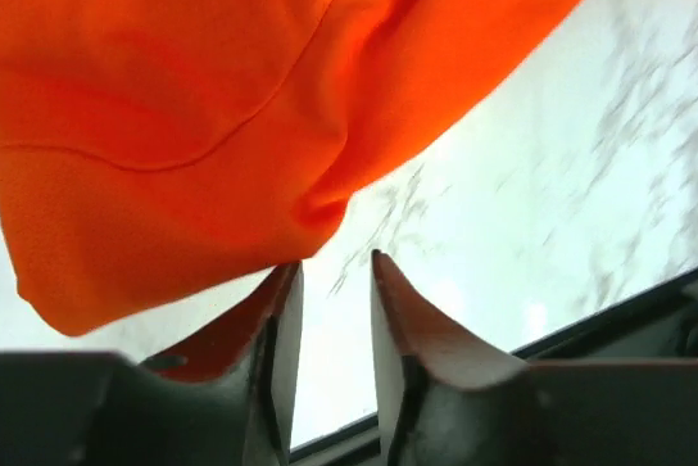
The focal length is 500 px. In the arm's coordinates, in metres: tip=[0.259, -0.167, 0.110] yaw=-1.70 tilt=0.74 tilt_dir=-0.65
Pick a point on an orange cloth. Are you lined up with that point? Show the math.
Orange cloth: pixel (205, 66)
Spot straight below the gripper: (272, 214)
Offset right in the picture: about -0.020 m
Offset up in the picture: about 0.059 m
Picture right, in the arm's axes = (cos(yaw), sin(yaw)) = (cos(-1.70), sin(-1.70)) = (-0.129, -0.992)
Picture up, in the arm's axes = (-sin(yaw), cos(yaw)) = (0.992, -0.129)
Move = offset right * picture right + offset up * picture up = -0.020 * (-0.129, -0.992) + 0.059 * (0.992, -0.129) = (0.061, 0.012) m
New position = tip + move = (0.259, -0.167) + (0.061, 0.012) = (0.320, -0.155) m
Distance to move = sqrt(0.061^2 + 0.012^2) = 0.062 m
Lined up (within 0.02 m)? 0.062 >= 0.02, so no
